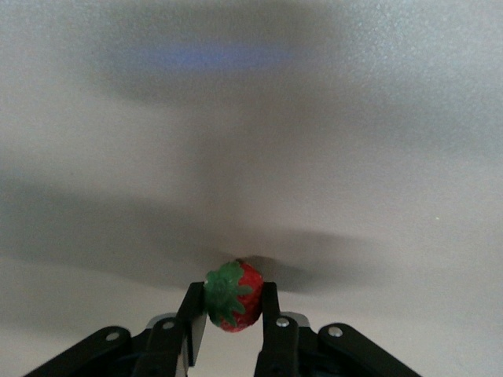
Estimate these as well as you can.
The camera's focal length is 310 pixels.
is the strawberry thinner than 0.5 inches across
nope
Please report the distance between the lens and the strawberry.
5.5 inches
